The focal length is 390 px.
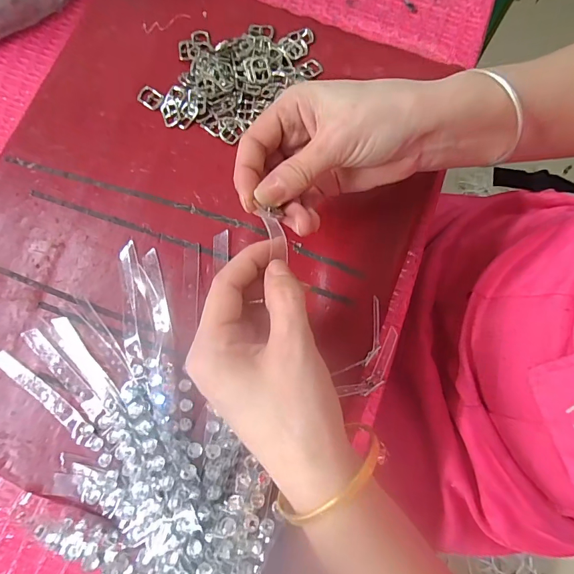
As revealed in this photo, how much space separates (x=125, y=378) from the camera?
10.07 inches

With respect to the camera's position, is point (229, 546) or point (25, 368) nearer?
point (229, 546)

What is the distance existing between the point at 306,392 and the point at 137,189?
211 millimetres

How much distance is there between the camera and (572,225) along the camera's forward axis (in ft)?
1.049

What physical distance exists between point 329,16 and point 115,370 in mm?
331

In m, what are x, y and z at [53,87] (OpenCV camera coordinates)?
(-0.182, -0.156, 0.302)

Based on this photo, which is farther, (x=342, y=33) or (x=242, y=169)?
(x=342, y=33)

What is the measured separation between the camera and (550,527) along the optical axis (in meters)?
0.349

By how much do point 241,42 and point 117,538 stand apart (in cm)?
34.1

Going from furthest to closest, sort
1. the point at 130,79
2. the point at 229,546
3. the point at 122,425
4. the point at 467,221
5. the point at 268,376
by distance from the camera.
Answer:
the point at 467,221, the point at 130,79, the point at 122,425, the point at 229,546, the point at 268,376

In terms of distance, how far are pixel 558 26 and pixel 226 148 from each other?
5.012ft

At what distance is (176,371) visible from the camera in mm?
252

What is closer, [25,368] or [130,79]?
[25,368]

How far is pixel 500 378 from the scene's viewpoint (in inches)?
13.15

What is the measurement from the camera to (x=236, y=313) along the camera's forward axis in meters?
0.175

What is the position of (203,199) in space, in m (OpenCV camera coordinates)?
(-0.061, -0.064, 0.284)

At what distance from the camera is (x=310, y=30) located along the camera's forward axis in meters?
0.309

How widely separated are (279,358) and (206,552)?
12.1cm

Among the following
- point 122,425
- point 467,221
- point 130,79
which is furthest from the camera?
point 467,221

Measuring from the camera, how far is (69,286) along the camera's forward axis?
0.273 metres

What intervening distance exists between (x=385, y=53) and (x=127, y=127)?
8.39 inches

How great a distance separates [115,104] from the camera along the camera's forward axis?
299 millimetres

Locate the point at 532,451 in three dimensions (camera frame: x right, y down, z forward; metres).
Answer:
(0.200, 0.133, 0.312)
